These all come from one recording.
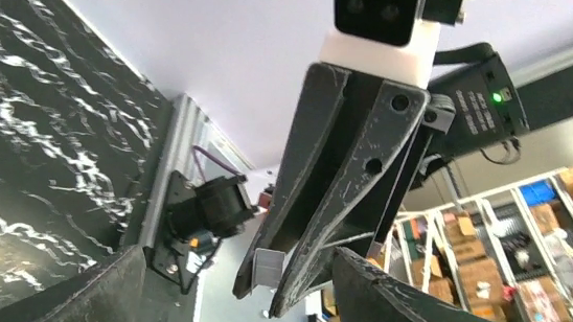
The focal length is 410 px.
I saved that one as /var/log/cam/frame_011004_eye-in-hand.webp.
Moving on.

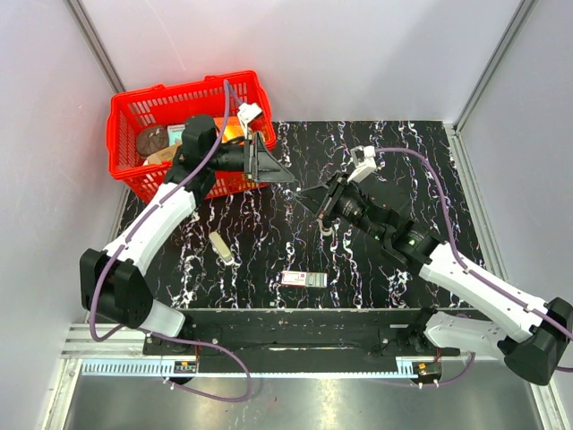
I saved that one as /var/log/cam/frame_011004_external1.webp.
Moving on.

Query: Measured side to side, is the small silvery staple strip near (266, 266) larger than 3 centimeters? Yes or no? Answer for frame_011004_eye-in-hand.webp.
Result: No
